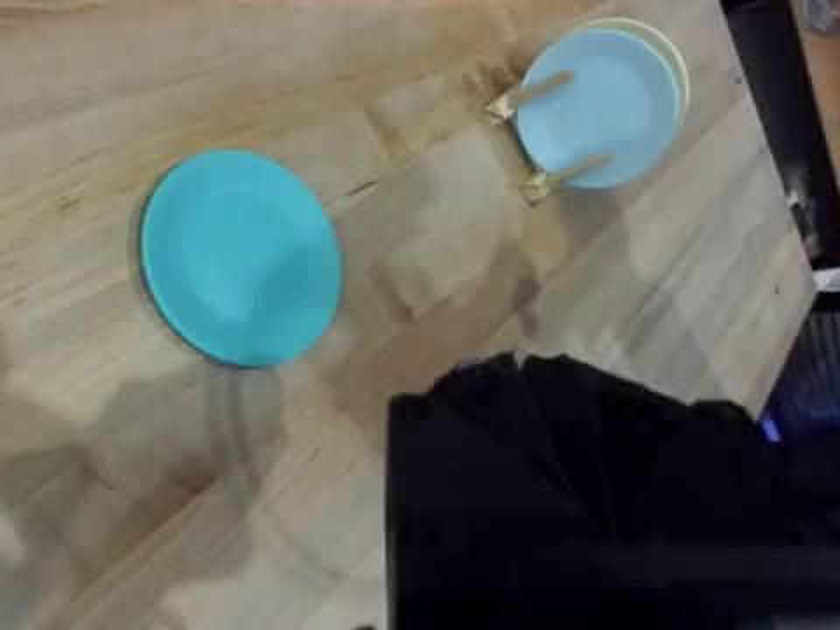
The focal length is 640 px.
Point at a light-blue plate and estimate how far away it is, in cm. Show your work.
Pixel: (240, 245)
Endpoints: (240, 151), (240, 364)
Apparent size = 364 − 151 = 213 px
True size ≈ 11.5 cm
Depth = focal length × true size ÷ apparent size = 640 × 11.5 ÷ 213 = 34.6 cm
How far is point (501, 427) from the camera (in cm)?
16.0
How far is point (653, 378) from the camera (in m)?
0.600
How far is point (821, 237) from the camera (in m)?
1.758
